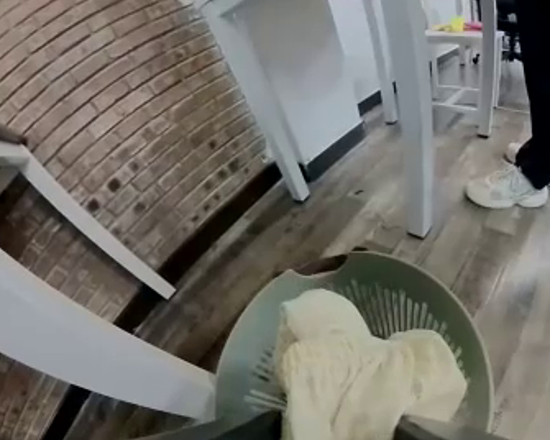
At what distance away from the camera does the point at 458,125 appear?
39.87 inches

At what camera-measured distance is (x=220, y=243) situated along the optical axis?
3.390ft

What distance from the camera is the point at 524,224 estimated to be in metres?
0.51

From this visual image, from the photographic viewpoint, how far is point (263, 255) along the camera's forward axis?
34.09 inches

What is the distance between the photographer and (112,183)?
31.33 inches

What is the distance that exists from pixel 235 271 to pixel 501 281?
80.8 cm

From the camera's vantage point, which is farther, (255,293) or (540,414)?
(255,293)

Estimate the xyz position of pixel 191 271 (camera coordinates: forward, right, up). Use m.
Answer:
(0.986, -0.339, -0.194)

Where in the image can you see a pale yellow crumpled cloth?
[352,411]

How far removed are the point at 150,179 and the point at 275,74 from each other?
1.782ft

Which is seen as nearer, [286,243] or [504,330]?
[504,330]

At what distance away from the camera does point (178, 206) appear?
95.4cm

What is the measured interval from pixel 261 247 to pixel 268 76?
0.58 meters

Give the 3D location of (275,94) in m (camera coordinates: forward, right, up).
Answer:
(0.836, -0.010, 0.417)

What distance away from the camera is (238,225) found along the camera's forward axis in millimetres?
1067

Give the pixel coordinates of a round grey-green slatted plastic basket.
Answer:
(450, 309)

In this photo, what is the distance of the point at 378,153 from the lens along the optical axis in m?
1.05

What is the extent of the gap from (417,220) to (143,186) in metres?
0.88

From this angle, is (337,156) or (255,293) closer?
(255,293)
